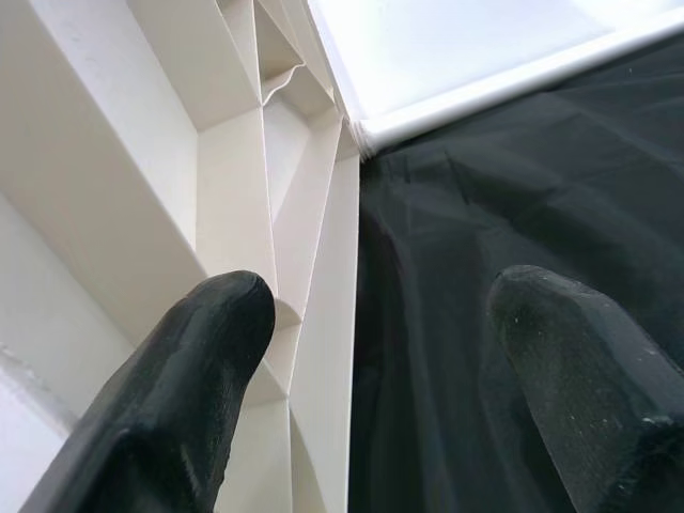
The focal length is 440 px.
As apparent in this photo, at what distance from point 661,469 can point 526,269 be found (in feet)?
0.147

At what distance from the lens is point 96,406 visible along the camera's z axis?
6.0 cm

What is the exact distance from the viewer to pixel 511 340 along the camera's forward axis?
9.5 centimetres

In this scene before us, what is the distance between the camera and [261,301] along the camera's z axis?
0.307ft

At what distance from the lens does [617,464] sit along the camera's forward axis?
0.199 feet

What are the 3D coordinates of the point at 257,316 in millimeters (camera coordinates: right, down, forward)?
(-19, 13, 92)

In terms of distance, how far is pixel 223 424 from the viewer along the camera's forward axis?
2.92 inches

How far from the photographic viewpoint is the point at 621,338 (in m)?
0.065

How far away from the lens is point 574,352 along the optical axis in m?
0.070

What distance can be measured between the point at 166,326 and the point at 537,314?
6.6 cm

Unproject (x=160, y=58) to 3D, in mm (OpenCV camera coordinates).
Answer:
(-86, -91, 199)

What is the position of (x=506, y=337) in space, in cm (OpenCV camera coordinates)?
(3.6, 1.8, 9.9)

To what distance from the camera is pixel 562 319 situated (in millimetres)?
73

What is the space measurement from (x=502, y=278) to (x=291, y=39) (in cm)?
31.7

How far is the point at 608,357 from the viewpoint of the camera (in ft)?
0.207
